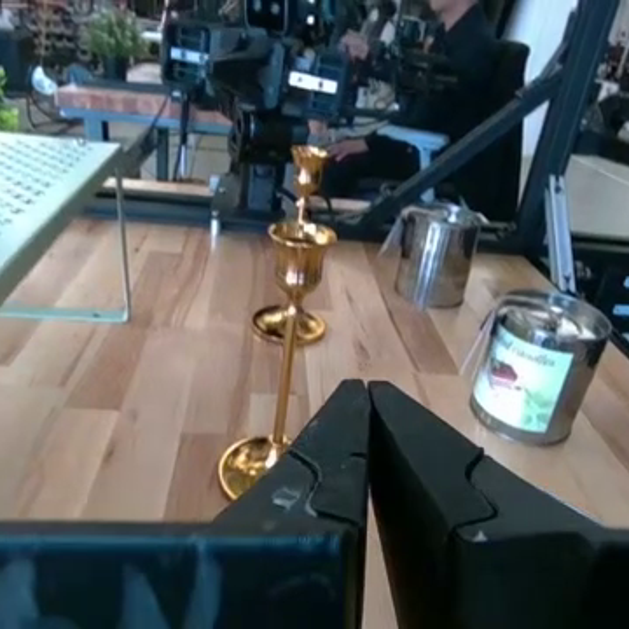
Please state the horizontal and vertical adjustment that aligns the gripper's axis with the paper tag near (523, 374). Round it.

Right by 13 centimeters and down by 11 centimeters.

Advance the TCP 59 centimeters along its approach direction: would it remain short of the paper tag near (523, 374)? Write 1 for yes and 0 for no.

0

